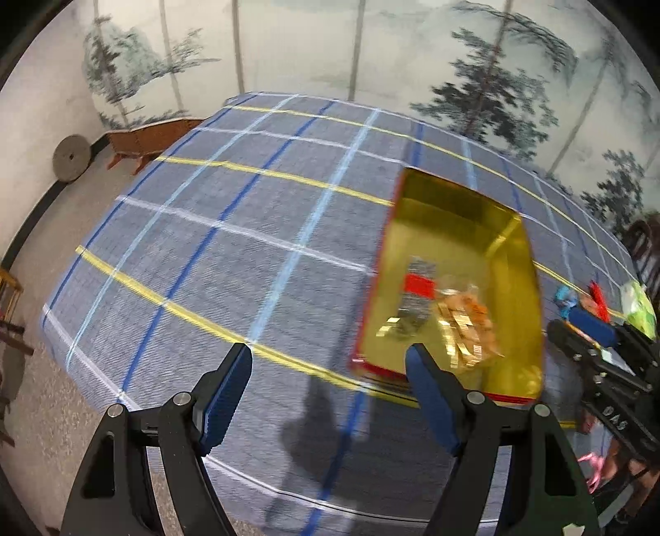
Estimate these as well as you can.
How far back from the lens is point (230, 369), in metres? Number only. 0.088
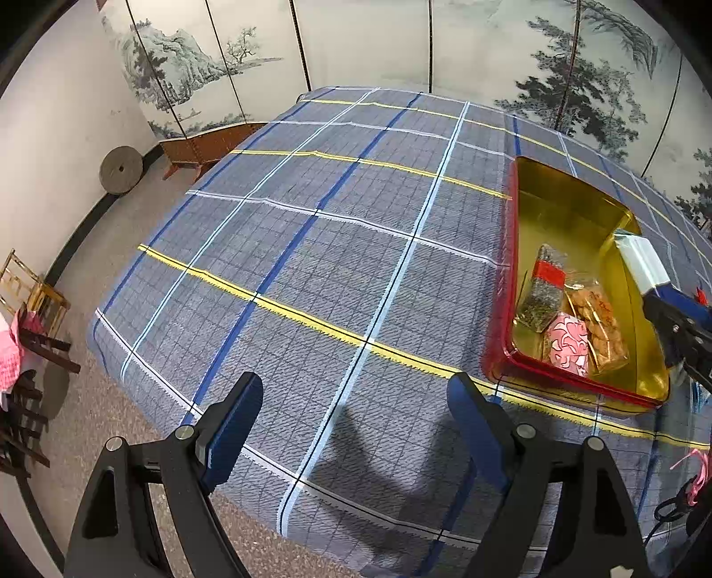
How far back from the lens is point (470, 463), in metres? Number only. 0.145
